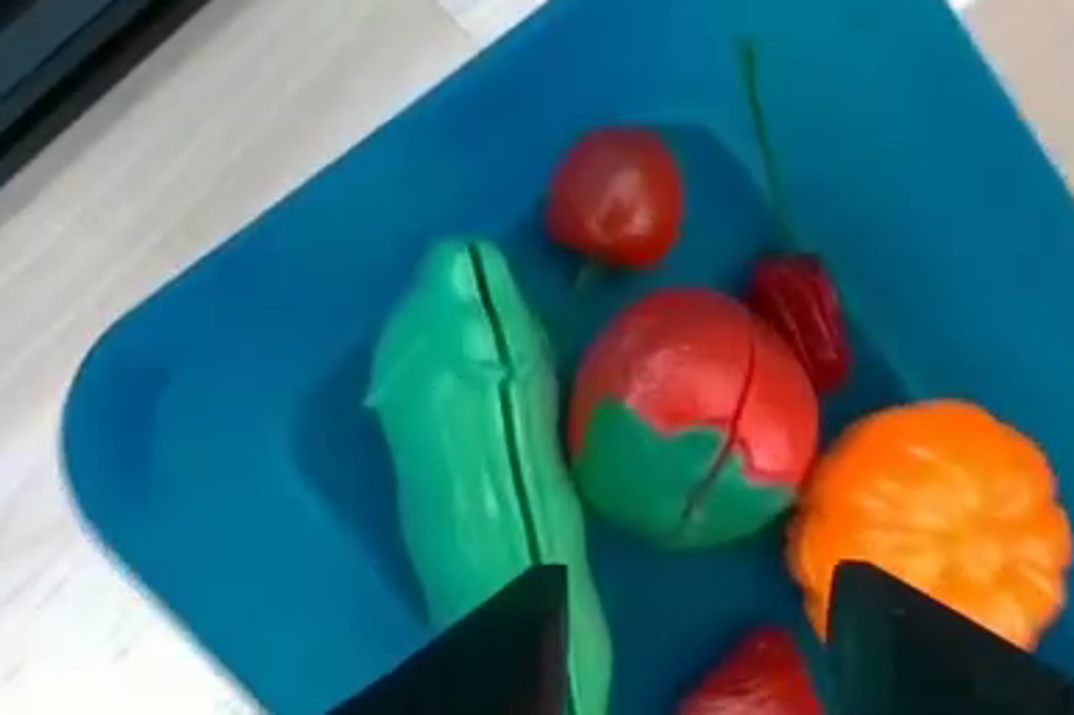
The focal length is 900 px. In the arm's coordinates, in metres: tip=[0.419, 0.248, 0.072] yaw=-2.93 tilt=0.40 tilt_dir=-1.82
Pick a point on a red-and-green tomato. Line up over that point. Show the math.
Red-and-green tomato: at (694, 415)
Going straight down, the gripper lands at: (619, 554)
Error right in the picture ≈ 0.006 m
Error up in the picture ≈ 0.025 m
Picture right, in the arm's axes = (cos(yaw), sin(yaw)) = (cos(-2.93), sin(-2.93)) = (-0.978, -0.210)
Picture up, in the arm's axes = (-sin(yaw), cos(yaw)) = (0.210, -0.978)
Move = error right * picture right + error up * picture up = 0.006 * (-0.978, -0.210) + 0.025 * (0.210, -0.978) = (-0.001, -0.026) m
Goal = tip + move = (0.419, 0.248) + (-0.001, -0.026) = (0.418, 0.222) m
Length of the move = sqrt((-0.001)^2 + (-0.026)^2) = 0.026 m
Lined up before moving (within 0.02 m)? 0.026 >= 0.02, so no
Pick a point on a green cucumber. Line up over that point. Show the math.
Green cucumber: at (482, 471)
Going straight down, the gripper lands at: (619, 554)
Error right in the picture ≈ -0.026 m
Error up in the picture ≈ 0.017 m
Picture right, in the arm's axes = (cos(yaw), sin(yaw)) = (cos(-2.93), sin(-2.93)) = (-0.978, -0.210)
Picture up, in the arm's axes = (-sin(yaw), cos(yaw)) = (0.210, -0.978)
Move = error right * picture right + error up * picture up = -0.026 * (-0.978, -0.210) + 0.017 * (0.210, -0.978) = (0.029, -0.011) m
Goal = tip + move = (0.419, 0.248) + (0.029, -0.011) = (0.448, 0.237) m
Length of the move = sqrt(0.029^2 + (-0.011)^2) = 0.031 m
Lined up before moving (within 0.02 m)? 0.031 >= 0.02, so no
